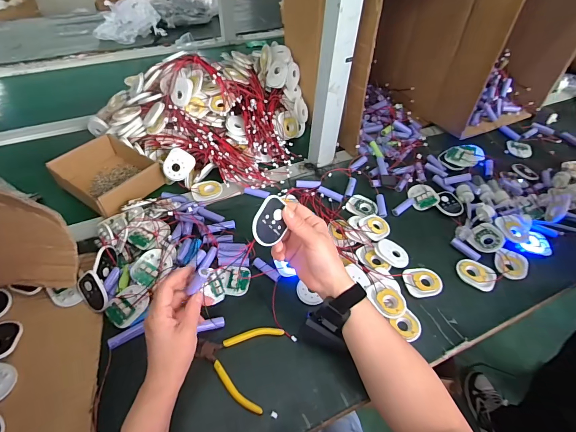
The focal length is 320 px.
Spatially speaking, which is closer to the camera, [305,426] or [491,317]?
[305,426]

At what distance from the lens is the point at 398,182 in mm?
654

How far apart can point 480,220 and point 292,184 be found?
0.354 m

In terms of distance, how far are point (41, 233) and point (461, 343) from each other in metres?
0.591

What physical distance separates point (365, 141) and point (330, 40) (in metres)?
0.271

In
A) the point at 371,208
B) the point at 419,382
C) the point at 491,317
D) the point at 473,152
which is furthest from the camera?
the point at 473,152

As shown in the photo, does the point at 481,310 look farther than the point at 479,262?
No

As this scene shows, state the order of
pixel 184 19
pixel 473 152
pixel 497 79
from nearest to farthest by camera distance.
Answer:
pixel 473 152, pixel 497 79, pixel 184 19

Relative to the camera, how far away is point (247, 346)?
17.44 inches

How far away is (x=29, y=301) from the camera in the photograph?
0.458m

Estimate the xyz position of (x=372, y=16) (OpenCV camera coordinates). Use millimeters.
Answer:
(134, -315, 512)

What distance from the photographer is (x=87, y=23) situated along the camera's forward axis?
3.710 ft

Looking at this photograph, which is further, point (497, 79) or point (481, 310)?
point (497, 79)

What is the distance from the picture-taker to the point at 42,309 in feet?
1.483

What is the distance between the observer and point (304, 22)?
2.131ft

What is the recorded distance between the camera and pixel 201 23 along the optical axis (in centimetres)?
115.3

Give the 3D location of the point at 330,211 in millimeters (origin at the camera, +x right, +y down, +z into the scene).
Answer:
(78, -8, 597)

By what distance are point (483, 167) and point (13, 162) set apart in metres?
0.932

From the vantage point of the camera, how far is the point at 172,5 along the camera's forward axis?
1.106 m

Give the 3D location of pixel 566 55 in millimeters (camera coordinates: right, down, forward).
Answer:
(620, -357, 721)

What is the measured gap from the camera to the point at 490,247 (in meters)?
0.540

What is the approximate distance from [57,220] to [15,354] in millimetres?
176

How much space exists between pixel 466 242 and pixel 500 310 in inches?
4.78
